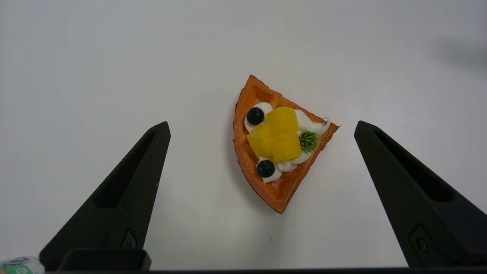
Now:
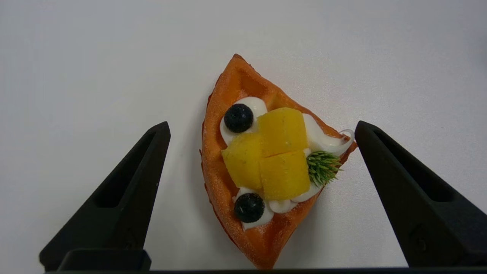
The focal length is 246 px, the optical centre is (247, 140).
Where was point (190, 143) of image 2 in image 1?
[225, 136]
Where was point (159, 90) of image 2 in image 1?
[203, 103]
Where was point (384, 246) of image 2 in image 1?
[365, 197]
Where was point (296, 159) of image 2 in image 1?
[290, 136]
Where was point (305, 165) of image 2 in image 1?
[297, 140]
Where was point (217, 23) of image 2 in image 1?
[237, 54]
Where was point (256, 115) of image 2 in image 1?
[265, 113]
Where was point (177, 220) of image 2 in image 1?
[222, 187]
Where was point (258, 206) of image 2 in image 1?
[271, 166]
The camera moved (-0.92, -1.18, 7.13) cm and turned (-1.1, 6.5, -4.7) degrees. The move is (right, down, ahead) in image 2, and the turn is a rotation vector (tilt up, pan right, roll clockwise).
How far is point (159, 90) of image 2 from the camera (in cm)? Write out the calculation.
Same point in image 1: (203, 103)
Lens distortion: small
Corrected for the turn = (203, 103) rotated by (1.1, -6.5, 4.7) degrees = (177, 92)
Disparity in x = 177 - 159 = 18 px
Pixels from centre = 177 - 247 = -70 px
Depth = (focal length * move right - pixels from centre * move ahead) / disparity = (246 * (-0.92) - (-70) * 7.13) / 18 = (-226.32 - (-499.1)) / 18 = 272.78 / 18 = 15.2 cm
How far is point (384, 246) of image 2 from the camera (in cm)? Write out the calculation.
Same point in image 1: (365, 197)
Lens distortion: small
Corrected for the turn = (365, 197) rotated by (1.1, -6.5, 4.7) degrees = (327, 198)
Disparity in x = 327 - 384 = -57 px
Pixels from centre = 327 - 247 = 80 px
Depth = (focal length * move right - pixels from centre * move ahead) / disparity = (246 * (-0.92) - 80 * 7.13) / (-57) = (-226.32 - 570.4) / (-57) = -796.72 / (-57) = 14.0 cm
